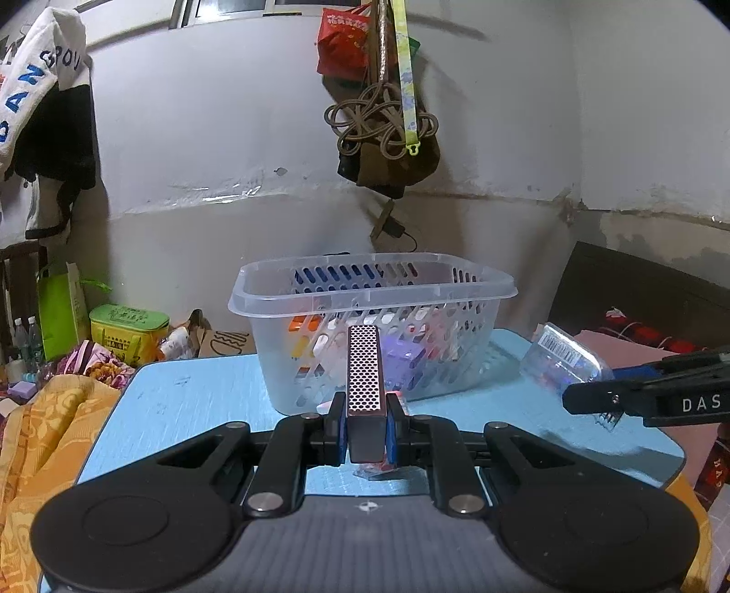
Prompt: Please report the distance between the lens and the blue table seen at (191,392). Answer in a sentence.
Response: The blue table seen at (191,392) sits about 0.359 metres away.

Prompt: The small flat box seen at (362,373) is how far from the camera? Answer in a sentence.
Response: It's about 0.132 metres away.

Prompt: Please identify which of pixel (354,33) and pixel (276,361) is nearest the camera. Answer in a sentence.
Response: That's pixel (276,361).

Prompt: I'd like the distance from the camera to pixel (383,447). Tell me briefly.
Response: Maybe 0.125 metres.

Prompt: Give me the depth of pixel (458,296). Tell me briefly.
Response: Maybe 0.302 metres.

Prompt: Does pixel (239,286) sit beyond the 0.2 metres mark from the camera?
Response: Yes.

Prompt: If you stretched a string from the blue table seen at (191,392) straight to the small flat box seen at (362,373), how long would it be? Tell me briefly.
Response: Roughly 0.310 metres.

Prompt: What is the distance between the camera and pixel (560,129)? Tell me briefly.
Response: Roughly 1.087 metres.

